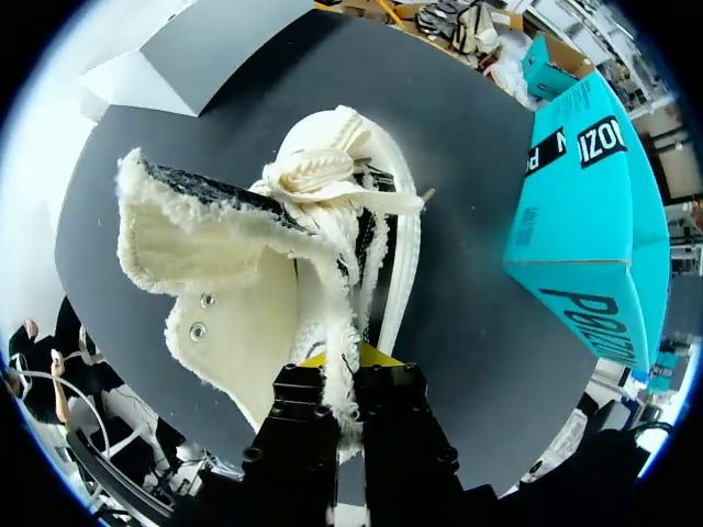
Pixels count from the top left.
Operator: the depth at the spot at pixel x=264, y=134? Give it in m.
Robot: 0.207 metres
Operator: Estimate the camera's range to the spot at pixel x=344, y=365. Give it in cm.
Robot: 8.3 centimetres
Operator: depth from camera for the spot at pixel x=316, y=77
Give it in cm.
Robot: 21.1 centimetres
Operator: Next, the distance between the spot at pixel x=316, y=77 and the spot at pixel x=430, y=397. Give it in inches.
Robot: 15.3 inches
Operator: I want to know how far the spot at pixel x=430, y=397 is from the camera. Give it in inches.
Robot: 8.3 inches
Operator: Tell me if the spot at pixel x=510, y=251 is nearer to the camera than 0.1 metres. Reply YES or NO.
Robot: NO
